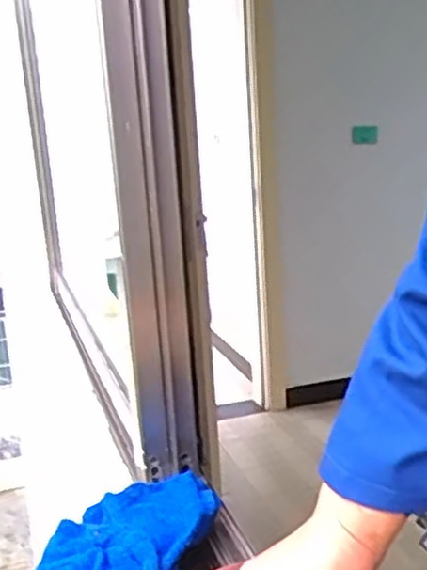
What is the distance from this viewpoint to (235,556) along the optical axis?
61.4 cm

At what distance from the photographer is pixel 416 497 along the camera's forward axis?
0.400m

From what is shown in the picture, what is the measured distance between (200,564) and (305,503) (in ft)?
7.364

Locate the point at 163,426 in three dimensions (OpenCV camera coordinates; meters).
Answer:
(-0.050, 0.140, 0.726)

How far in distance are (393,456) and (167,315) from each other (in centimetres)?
34.1

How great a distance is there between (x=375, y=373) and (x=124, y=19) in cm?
36.9

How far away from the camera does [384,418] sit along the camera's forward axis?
40.4 centimetres

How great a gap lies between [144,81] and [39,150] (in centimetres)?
80.5

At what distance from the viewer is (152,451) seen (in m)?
0.718

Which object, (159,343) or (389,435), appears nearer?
(389,435)

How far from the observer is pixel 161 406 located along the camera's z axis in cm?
72.5

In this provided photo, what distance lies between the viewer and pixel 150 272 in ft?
2.296

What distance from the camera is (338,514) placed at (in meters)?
0.420

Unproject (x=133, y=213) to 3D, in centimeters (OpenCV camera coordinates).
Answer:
(-7.1, -6.2, 67.1)

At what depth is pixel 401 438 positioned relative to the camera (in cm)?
39.4

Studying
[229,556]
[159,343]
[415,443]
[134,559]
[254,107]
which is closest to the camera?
[415,443]

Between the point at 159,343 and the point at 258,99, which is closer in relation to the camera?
the point at 159,343

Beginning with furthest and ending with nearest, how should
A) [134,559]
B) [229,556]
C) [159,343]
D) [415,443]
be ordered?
[159,343] > [229,556] > [134,559] > [415,443]

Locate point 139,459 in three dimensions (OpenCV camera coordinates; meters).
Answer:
(-0.073, 0.172, 0.726)

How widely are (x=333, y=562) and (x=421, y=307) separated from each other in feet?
0.498

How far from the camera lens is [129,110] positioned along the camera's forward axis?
0.647 metres

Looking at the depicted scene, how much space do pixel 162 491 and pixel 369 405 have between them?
0.289 meters

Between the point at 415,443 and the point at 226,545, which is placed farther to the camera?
the point at 226,545
